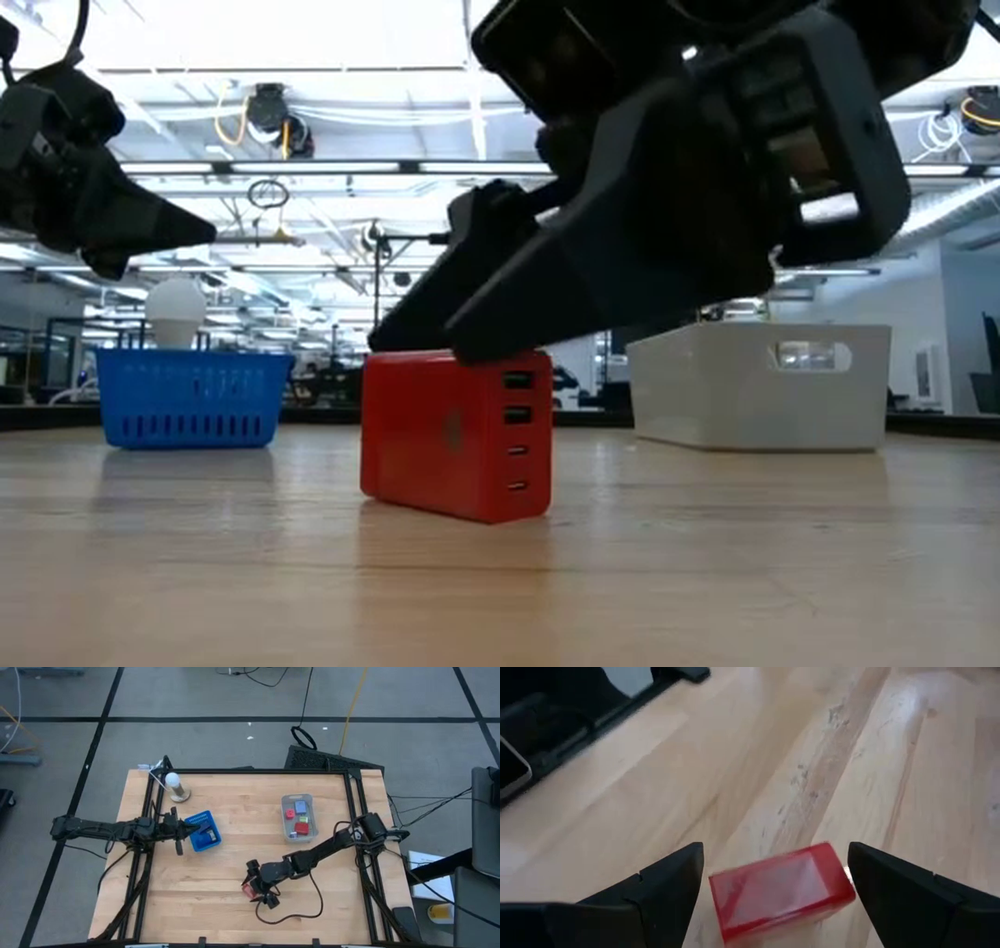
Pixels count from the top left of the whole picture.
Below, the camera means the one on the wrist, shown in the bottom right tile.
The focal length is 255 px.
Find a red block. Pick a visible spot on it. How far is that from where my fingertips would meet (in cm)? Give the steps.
Where the fingertips would meet: at (775, 851), depth ≈ 10.9 cm
Red block: at (779, 890), depth ≈ 9.7 cm
Forward = object depth - fingertip depth = 9.7 - 10.9 = -1.2 cm
Right of the fingertips ≈ 0.0 cm
Down from the fingertips ≈ 1.3 cm
Distance = √(forward² + right² + down²) = √((-1.2)² + 0.0² + 1.3²) = 1.8 cm
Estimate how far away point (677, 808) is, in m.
0.169
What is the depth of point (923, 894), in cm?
6.5
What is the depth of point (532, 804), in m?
0.164
